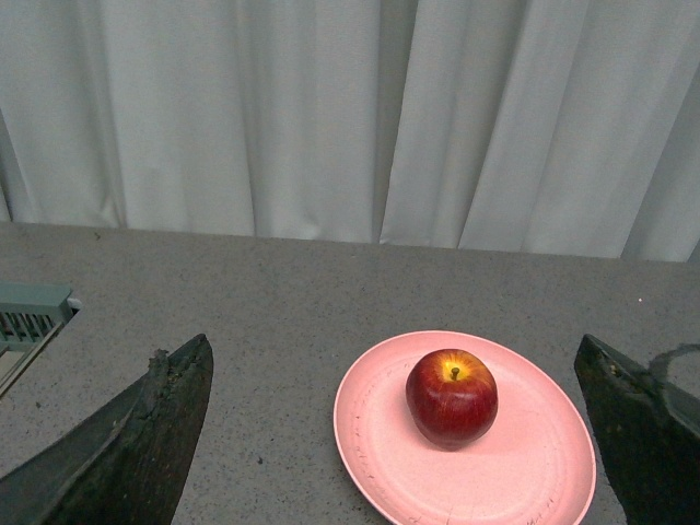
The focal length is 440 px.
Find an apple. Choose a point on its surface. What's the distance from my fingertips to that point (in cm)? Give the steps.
Where the fingertips would meet: at (393, 348), depth ≈ 10.2 cm
Apple: at (452, 399), depth ≈ 35.2 cm
Ahead = object depth - fingertip depth = 35.2 - 10.2 = 25.0 cm
Right of the fingertips ≈ 7.3 cm
Down from the fingertips ≈ 8.7 cm
Straight-line distance = √(ahead² + right² + down²) = √(25.0² + 7.3² + 8.7²) = 27.5 cm
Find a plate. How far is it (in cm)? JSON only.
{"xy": [525, 459], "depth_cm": 38.2}
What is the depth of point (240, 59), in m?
0.562
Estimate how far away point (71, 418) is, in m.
0.403
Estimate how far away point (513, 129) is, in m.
0.583
